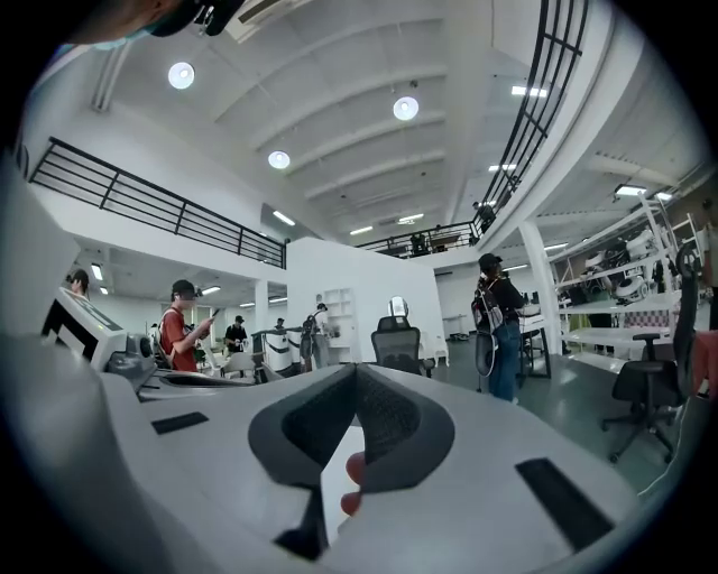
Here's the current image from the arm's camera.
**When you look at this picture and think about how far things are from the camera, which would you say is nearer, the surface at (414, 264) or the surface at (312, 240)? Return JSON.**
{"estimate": "surface at (414, 264)"}

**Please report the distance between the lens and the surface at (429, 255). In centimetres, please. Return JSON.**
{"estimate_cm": 512}

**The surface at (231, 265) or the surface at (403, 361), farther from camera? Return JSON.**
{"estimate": "surface at (231, 265)"}

